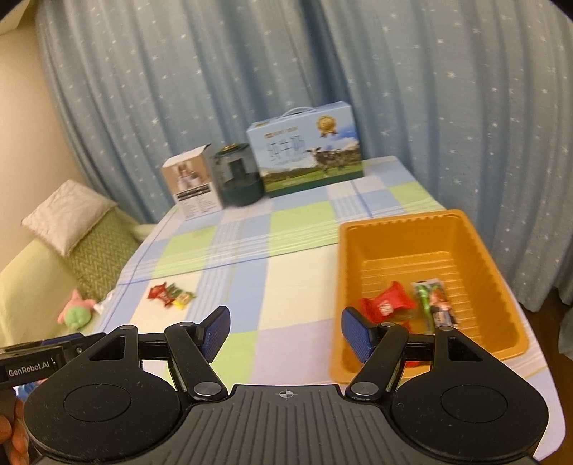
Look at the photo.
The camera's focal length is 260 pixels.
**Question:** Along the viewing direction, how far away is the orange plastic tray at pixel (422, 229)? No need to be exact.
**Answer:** approximately 40 cm

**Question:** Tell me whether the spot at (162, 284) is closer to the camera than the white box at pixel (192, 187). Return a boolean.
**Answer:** true

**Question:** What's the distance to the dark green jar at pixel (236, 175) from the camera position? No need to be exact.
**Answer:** approximately 72 cm

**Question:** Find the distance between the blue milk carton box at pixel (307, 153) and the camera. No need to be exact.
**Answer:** approximately 68 cm

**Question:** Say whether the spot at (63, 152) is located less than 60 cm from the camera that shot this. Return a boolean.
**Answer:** false

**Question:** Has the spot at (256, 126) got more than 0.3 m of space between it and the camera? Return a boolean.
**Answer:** true

